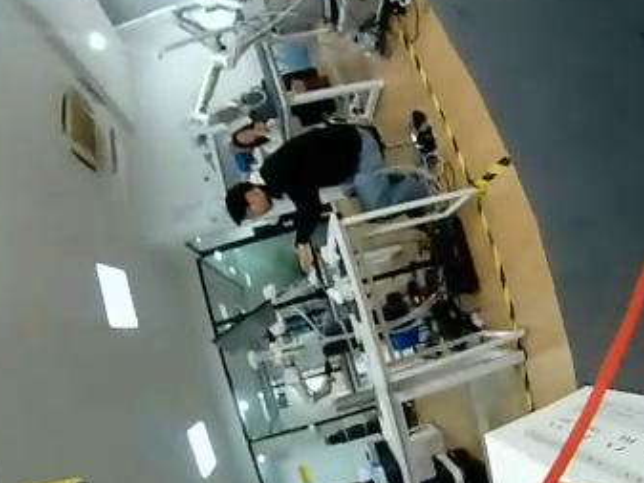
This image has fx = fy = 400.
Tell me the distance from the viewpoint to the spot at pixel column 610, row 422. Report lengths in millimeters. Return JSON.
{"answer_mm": 189}
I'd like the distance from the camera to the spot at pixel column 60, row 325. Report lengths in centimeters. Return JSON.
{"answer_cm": 237}
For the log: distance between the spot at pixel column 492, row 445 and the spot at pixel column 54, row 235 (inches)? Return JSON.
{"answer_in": 126}
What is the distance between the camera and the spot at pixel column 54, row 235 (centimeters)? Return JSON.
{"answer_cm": 261}
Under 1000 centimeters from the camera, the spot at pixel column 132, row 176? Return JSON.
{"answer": true}
